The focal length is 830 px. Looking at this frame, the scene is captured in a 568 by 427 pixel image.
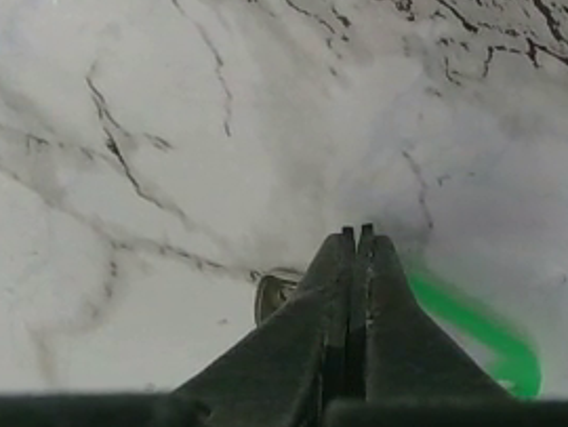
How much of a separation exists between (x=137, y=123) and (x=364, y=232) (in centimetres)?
4.7

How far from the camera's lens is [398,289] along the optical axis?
0.113 m

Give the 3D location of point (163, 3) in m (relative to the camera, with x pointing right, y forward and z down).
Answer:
(-0.021, 0.144, -0.036)

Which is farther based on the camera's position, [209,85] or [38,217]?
[38,217]

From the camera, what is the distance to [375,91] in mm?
140

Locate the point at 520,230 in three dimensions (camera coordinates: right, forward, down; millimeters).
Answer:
(43, 146, 3)

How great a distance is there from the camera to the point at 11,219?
182mm

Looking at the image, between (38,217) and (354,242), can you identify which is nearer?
(354,242)

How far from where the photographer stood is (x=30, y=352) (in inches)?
7.96

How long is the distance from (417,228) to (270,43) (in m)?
0.043

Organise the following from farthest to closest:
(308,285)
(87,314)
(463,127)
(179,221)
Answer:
(87,314)
(179,221)
(463,127)
(308,285)

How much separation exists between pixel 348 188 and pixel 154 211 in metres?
0.041

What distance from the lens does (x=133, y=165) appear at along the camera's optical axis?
0.164m

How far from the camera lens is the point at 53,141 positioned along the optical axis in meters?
0.167

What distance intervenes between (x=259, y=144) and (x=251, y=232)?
0.79 inches

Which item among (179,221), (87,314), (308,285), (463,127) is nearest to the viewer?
(308,285)

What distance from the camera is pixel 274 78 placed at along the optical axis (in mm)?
145

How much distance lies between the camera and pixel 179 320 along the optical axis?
7.20 inches

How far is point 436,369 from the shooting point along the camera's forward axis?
0.086 metres

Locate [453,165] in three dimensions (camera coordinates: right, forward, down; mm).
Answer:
(30, 143, -8)

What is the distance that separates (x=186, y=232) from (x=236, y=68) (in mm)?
39

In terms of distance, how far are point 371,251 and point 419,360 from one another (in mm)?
48

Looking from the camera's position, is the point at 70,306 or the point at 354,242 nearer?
the point at 354,242
